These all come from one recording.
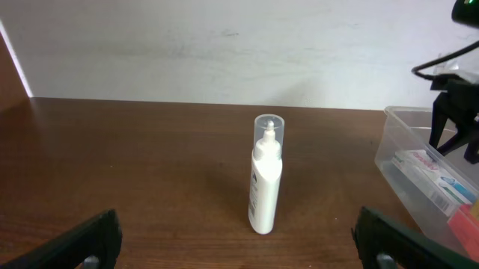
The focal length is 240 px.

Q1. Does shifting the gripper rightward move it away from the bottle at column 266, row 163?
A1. No.

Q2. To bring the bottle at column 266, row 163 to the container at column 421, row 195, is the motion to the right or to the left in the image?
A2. Right.

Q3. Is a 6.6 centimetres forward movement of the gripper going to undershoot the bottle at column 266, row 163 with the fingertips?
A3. Yes.

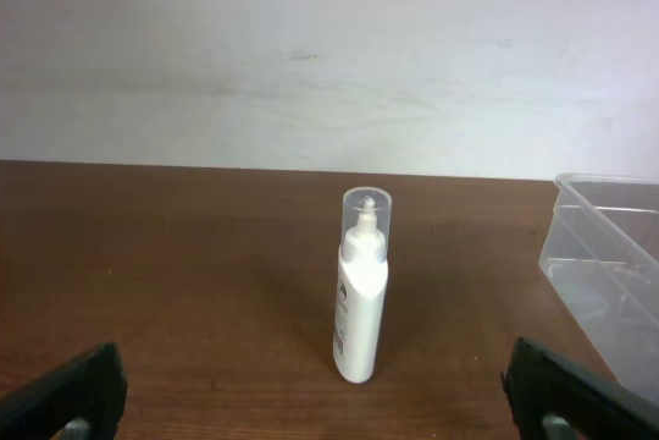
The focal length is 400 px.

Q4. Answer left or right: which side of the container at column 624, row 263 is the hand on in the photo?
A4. Left.

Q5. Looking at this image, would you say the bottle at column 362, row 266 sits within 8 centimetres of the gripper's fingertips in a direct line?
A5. No.

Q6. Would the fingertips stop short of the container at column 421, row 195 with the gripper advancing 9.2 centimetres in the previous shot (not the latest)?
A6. Yes.

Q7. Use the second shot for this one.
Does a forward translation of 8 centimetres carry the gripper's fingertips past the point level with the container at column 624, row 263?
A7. No.

